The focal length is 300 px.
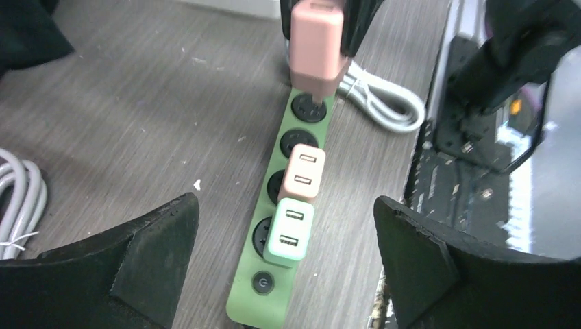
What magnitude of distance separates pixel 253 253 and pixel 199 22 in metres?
0.291

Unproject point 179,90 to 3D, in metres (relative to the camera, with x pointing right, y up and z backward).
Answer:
(-0.121, 0.083, -0.321)

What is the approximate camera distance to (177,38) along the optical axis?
13.76 inches

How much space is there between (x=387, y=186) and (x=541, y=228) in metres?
0.169

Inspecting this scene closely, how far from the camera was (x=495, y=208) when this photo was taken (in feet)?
1.012

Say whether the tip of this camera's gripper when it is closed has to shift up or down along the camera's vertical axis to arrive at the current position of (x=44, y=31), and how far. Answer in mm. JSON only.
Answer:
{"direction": "up", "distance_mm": 88}

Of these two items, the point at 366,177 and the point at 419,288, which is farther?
the point at 366,177

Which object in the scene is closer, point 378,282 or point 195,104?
point 378,282

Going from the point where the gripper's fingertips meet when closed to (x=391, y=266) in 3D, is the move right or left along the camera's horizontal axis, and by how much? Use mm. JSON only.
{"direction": "right", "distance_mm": 44}

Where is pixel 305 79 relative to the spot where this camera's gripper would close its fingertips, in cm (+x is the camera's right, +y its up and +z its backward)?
(1.1, 6.5, -1.1)

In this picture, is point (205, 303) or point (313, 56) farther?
point (205, 303)

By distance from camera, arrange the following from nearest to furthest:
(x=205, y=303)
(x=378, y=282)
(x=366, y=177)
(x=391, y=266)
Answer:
(x=391, y=266) < (x=205, y=303) < (x=378, y=282) < (x=366, y=177)

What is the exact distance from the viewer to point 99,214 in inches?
10.15

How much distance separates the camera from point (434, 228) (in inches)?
3.78

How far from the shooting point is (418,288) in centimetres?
9.8

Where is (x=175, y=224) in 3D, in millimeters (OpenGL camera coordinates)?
(-46, -23, -118)

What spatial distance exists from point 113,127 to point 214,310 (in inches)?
7.88

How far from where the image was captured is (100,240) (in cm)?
8.6

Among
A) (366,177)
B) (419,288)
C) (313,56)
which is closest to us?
(419,288)

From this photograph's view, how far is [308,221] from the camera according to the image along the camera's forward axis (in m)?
0.201

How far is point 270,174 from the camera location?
265 mm

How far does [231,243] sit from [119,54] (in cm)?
24.8

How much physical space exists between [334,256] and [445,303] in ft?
0.640

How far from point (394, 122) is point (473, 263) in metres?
0.278

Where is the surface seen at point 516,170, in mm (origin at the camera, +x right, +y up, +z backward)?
(259, -4, -334)

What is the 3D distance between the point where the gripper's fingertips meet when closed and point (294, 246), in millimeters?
56

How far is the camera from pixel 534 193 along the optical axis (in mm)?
324
